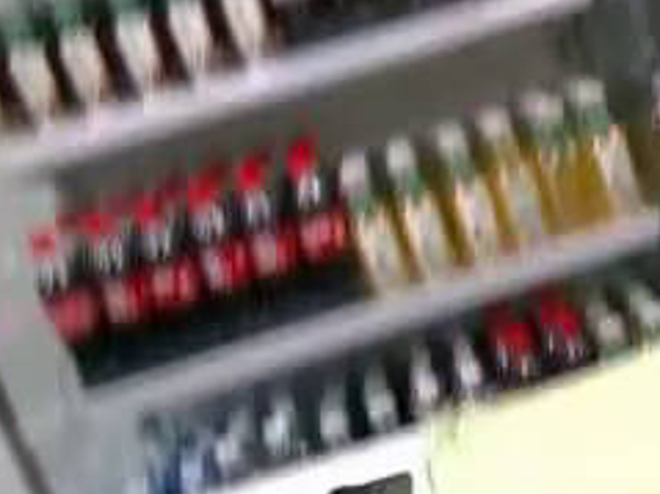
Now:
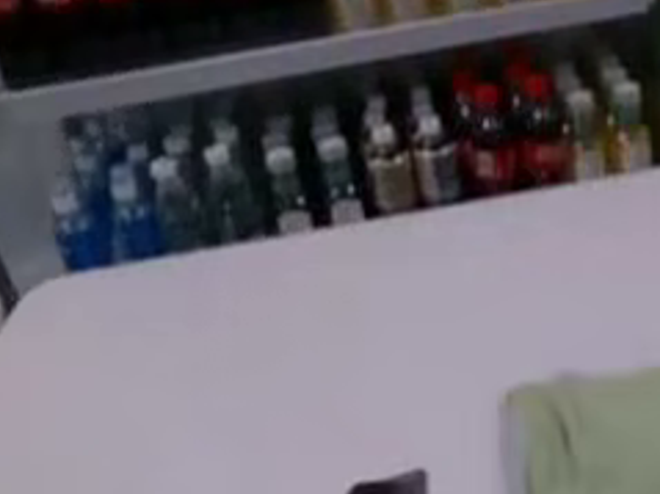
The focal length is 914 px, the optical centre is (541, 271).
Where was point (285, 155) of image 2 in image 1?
[338, 419]
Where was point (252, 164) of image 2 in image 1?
[309, 434]
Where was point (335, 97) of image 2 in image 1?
[383, 359]
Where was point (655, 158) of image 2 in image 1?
out of view
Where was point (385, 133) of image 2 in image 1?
[430, 385]
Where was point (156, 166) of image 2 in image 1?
[221, 449]
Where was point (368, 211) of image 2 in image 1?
hidden
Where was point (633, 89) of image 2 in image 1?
out of view
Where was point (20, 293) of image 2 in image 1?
out of view
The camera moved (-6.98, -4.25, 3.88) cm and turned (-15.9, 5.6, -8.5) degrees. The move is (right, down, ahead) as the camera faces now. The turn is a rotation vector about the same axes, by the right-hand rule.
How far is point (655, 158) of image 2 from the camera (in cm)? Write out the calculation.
In image 1: out of view, so can't triangulate
Depth ≈ 140.2 cm
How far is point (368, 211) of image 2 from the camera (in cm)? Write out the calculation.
In image 1: hidden, so can't triangulate
Depth ≈ 133.0 cm
